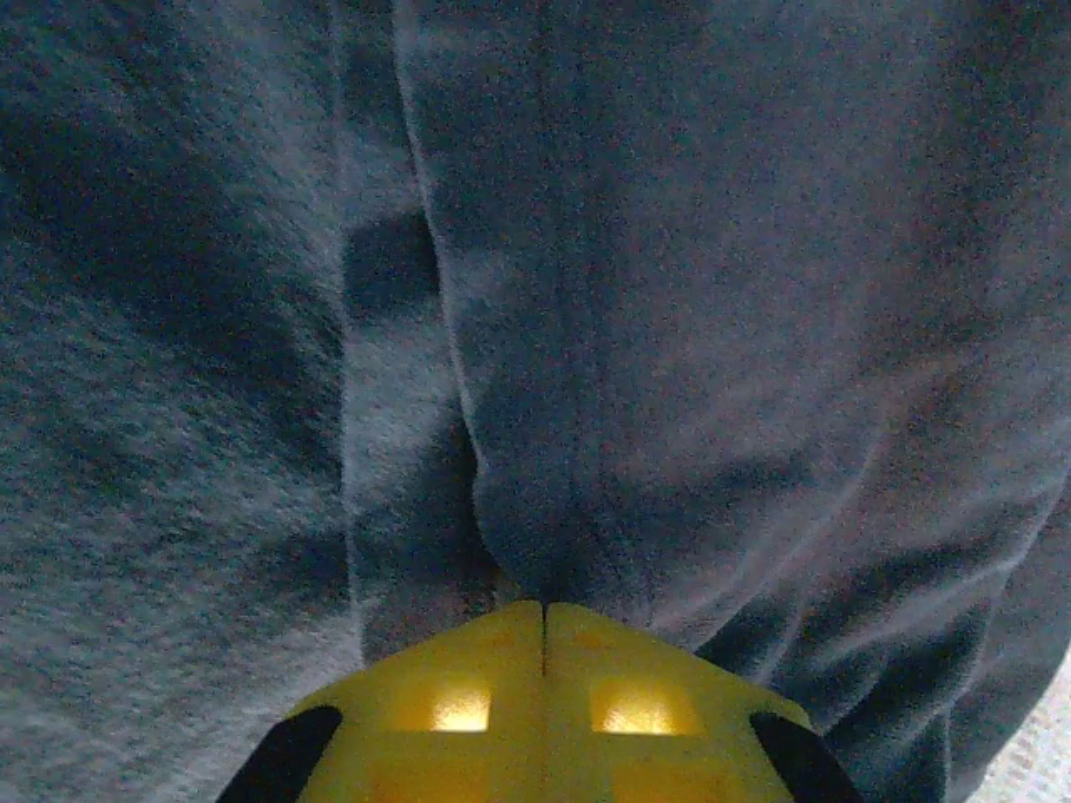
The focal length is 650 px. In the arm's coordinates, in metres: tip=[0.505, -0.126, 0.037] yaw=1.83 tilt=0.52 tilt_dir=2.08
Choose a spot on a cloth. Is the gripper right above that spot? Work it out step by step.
Cloth: at (670, 251)
Going straight down, the gripper lands at: (513, 600)
Offset right in the image ≈ 0.029 m
Offset up in the image ≈ 0.051 m
Image right, in the arm's axes = (cos(yaw), sin(yaw)) = (cos(1.83), sin(1.83)) = (-0.256, 0.967)
Image up, in the arm's axes = (-sin(yaw), cos(yaw)) = (-0.967, -0.256)
Move = offset right · image right + offset up · image up = 0.029 · (-0.256, 0.967) + 0.051 · (-0.967, -0.256) = (-0.057, 0.015) m
New position = tip + move = (0.505, -0.126) + (-0.057, 0.015) = (0.448, -0.111) m
Distance to move = √((-0.057)² + 0.015²) = 0.059 m
Lined up (within 0.02 m)? 0.059 ≥ 0.02, so no
